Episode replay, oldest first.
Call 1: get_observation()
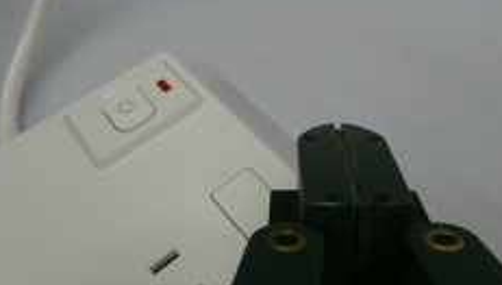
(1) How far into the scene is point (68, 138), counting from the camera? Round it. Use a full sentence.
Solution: From where the picture was taken, point (68, 138) is about 0.15 m away.
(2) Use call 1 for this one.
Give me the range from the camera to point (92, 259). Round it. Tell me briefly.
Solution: The camera's distance to point (92, 259) comes out to 0.13 m.
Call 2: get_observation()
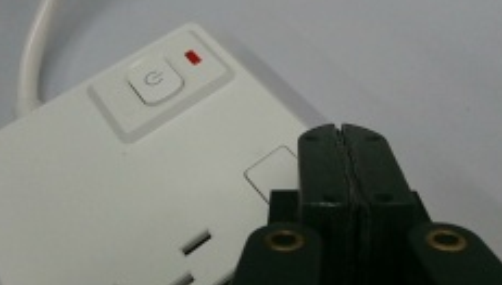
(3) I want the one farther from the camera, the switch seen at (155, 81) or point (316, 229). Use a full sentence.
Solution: Seen from the camera, of the switch seen at (155, 81) and point (316, 229) the further one is the switch seen at (155, 81).
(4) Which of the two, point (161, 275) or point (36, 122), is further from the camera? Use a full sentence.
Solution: Of point (161, 275) and point (36, 122), the more remote from the camera is point (36, 122).
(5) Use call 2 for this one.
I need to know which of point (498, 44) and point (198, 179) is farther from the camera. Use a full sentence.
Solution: Measured from the camera, the farther of point (498, 44) and point (198, 179) is point (498, 44).
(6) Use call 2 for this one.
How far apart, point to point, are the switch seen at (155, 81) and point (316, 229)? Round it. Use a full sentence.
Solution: The estimated distance from point (316, 229) to the switch seen at (155, 81) is 0.08 m.
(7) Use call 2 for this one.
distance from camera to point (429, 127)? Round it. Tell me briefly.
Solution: Along the camera's viewing axis, point (429, 127) is 0.15 m out.
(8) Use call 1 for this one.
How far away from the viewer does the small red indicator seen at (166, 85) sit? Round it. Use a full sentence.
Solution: The distance between the lens and the small red indicator seen at (166, 85) is 0.16 m.
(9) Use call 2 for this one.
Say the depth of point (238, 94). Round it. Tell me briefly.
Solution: Point (238, 94) appears at a camera distance of 0.14 m.
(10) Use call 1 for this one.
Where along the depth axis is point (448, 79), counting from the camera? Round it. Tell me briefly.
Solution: The z-distance from the camera to point (448, 79) is 0.17 m.
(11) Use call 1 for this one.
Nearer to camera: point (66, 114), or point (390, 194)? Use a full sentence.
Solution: Comparing how far point (66, 114) and point (390, 194) are from the camera, the nearer is point (390, 194).
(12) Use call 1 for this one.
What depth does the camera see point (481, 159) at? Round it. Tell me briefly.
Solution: The camera sees point (481, 159) at a depth of 0.15 m.
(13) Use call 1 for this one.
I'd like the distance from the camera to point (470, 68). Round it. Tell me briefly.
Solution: The distance between the lens and point (470, 68) is 0.17 m.
